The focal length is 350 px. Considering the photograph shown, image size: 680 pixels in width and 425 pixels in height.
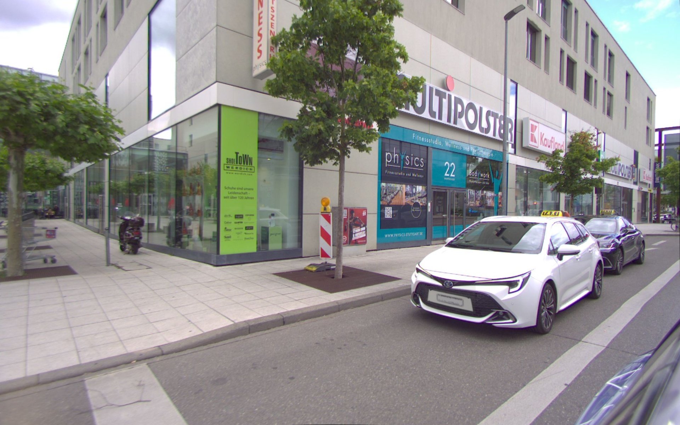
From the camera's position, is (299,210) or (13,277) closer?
(13,277)

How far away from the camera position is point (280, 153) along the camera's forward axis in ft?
32.6

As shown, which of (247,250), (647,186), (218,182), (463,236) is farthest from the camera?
(647,186)

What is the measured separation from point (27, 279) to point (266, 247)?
4.84 m

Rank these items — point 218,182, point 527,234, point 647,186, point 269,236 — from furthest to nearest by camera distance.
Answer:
1. point 647,186
2. point 269,236
3. point 218,182
4. point 527,234

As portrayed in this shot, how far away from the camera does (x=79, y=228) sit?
23500mm

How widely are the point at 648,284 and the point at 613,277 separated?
877 millimetres

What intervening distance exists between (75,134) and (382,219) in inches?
333

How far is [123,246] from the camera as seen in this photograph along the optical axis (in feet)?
37.2

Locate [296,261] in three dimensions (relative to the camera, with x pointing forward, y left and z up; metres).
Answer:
(8.96, 1.00, -1.30)

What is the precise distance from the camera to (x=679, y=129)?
4671cm

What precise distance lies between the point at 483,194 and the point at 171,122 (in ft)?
43.4

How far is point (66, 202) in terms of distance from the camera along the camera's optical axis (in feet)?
114

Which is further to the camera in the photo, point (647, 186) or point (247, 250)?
point (647, 186)

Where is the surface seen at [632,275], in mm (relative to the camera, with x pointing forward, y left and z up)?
(8312, -7012, -1523)

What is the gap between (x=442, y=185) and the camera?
46.3ft

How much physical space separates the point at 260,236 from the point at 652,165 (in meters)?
54.2

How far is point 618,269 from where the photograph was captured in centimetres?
864

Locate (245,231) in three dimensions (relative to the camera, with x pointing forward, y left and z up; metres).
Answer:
(8.59, 2.18, -0.54)

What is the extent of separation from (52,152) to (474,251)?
384 inches

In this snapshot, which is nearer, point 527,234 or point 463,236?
point 463,236

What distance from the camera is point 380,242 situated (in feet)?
38.5

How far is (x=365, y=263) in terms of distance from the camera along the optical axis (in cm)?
886
